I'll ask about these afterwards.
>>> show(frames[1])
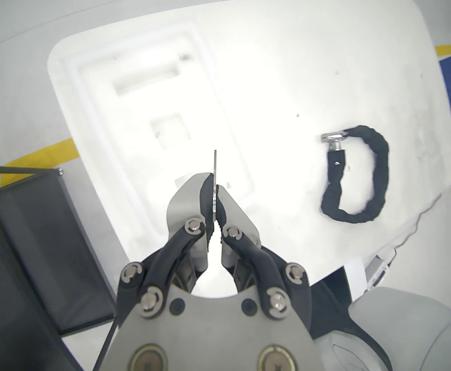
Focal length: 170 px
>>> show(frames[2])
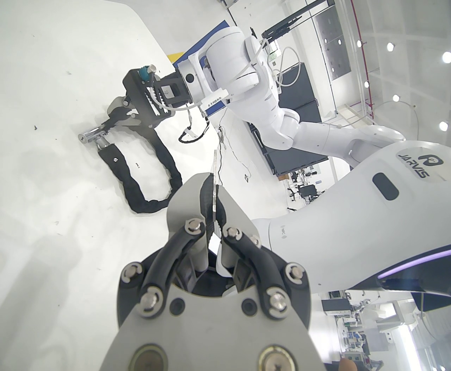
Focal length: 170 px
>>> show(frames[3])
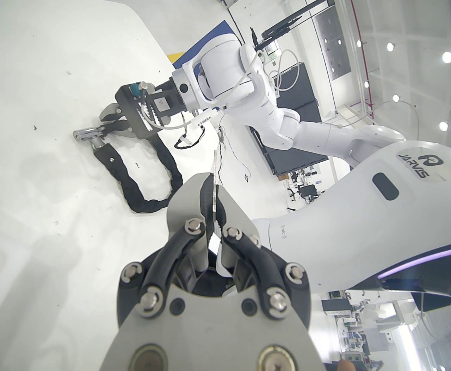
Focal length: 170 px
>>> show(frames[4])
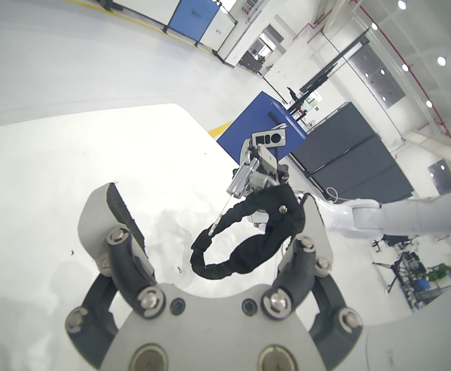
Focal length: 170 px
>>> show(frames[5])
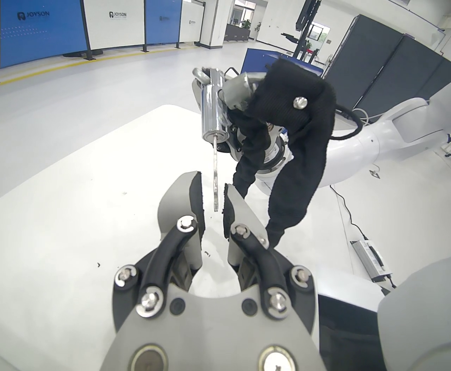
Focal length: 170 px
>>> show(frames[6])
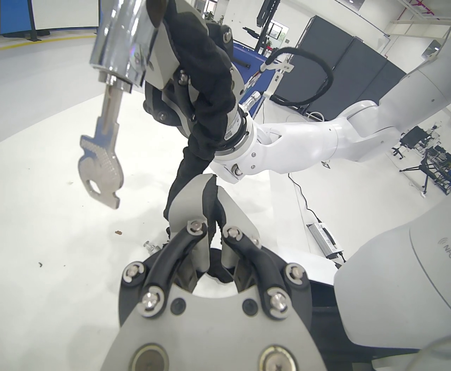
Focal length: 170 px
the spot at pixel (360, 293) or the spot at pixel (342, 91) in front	The spot at pixel (360, 293)
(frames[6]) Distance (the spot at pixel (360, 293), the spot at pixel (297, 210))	51.0 in
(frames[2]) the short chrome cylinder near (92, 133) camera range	11.4 in
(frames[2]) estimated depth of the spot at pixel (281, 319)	2.2 in
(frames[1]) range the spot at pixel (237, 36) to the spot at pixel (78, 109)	11.8 in
